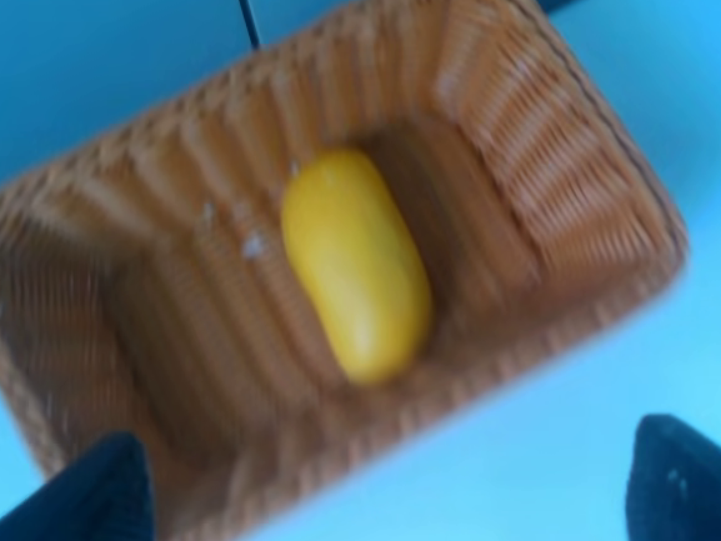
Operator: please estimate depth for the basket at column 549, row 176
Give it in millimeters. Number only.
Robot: 394
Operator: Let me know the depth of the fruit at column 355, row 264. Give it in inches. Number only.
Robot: 15.1
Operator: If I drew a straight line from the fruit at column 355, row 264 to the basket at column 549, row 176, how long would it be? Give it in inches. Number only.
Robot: 4.3
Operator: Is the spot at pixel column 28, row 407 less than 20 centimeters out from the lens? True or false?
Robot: False.
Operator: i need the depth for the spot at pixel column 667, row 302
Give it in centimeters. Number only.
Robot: 42.8
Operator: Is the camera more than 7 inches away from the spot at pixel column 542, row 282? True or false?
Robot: True.
